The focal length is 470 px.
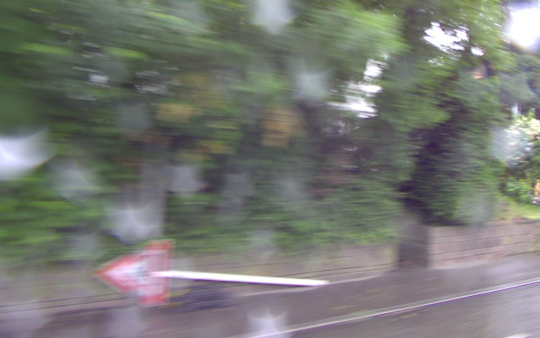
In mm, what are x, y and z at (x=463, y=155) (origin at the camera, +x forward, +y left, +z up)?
(9191, -3831, 251)

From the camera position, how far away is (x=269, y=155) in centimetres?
655

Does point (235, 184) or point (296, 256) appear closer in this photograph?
point (235, 184)

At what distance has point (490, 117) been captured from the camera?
9360 mm

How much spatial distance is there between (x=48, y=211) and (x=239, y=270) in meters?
2.67

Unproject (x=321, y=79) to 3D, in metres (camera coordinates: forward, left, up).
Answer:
(6.32, -0.69, 1.15)

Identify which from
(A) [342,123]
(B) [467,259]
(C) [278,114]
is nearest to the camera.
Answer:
(C) [278,114]

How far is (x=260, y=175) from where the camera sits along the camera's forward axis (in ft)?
21.6

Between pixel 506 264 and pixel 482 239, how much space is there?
0.85 m

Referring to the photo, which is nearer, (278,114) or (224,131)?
(224,131)

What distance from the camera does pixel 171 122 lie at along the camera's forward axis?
19.0ft

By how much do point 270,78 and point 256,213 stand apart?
220 cm

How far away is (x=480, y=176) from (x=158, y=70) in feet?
23.5

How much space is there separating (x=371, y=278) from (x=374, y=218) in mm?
991

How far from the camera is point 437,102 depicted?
910cm

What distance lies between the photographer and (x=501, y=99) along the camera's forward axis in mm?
9942

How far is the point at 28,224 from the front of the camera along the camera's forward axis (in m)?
5.19

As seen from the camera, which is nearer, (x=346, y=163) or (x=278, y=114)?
(x=278, y=114)

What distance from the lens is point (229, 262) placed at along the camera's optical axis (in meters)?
6.63

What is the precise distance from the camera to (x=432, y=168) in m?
9.45

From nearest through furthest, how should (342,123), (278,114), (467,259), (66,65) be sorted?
(66,65) → (278,114) → (342,123) → (467,259)

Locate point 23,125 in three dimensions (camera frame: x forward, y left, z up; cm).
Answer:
(523, 272, 46)

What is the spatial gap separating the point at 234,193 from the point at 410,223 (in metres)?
4.60
